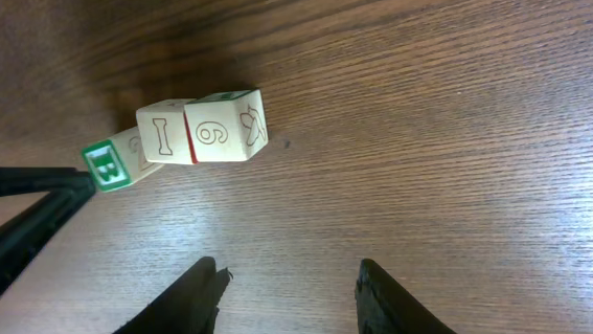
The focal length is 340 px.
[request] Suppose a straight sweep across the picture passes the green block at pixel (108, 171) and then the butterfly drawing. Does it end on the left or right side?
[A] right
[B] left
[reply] A
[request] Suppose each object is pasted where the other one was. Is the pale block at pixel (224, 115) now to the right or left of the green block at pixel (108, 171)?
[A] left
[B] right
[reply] A
